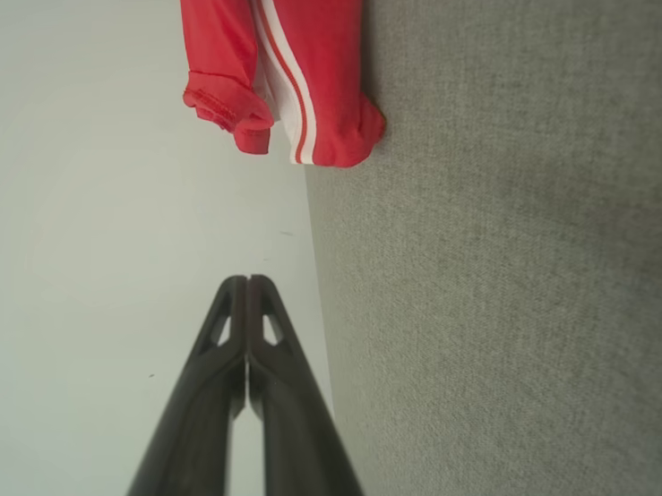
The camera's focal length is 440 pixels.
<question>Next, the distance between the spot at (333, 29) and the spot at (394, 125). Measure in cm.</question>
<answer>roughly 4.5cm</answer>
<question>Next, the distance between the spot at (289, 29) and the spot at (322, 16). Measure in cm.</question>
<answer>roughly 1.2cm</answer>
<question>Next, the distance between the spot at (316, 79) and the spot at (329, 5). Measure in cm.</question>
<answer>roughly 2.2cm</answer>
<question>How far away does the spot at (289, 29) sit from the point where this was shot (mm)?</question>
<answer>roughly 133mm</answer>
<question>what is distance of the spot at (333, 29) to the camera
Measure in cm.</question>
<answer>roughly 14.0cm</answer>
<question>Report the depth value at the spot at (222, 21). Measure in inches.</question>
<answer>roughly 5.0in</answer>
